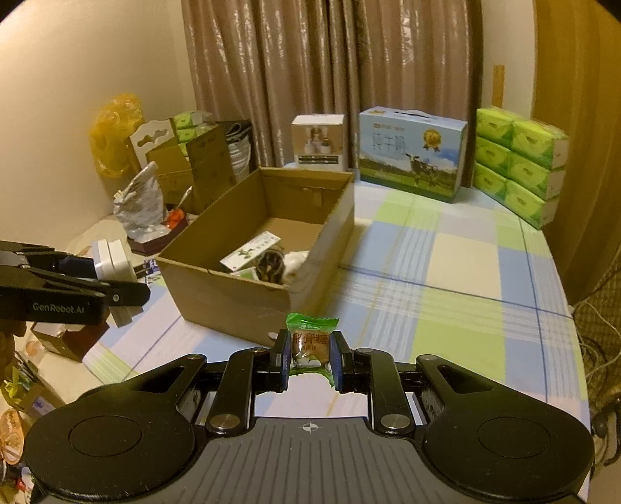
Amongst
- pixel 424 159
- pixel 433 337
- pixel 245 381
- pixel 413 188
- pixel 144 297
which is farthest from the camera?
pixel 413 188

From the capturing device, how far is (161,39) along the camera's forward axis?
134.7cm

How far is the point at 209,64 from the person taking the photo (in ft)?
5.138

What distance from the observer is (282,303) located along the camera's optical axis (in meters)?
0.325

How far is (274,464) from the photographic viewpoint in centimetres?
4.5

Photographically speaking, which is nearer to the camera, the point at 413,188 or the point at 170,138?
the point at 413,188

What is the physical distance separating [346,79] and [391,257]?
4.232ft

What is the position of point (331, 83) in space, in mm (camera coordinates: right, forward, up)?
(124, 1380, 1025)

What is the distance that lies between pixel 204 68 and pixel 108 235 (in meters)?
1.306

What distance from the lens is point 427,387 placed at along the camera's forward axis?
7.4 centimetres

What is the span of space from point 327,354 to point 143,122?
1737 millimetres

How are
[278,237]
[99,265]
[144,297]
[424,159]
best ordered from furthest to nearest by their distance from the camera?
[424,159], [278,237], [144,297], [99,265]

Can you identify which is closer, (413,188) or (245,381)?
(245,381)

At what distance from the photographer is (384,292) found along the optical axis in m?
0.473

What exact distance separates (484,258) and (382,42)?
134.2 cm

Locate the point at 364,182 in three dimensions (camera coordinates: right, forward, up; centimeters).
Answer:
(15.9, 79.6, 24.5)

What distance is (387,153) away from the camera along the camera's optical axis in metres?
0.703

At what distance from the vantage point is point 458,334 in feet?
1.276

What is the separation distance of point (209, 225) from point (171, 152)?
0.946m

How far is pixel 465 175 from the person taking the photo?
0.757 m

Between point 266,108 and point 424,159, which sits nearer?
point 424,159

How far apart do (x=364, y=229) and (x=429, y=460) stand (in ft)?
1.956

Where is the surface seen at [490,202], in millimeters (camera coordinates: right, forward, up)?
(501, 679, 183)
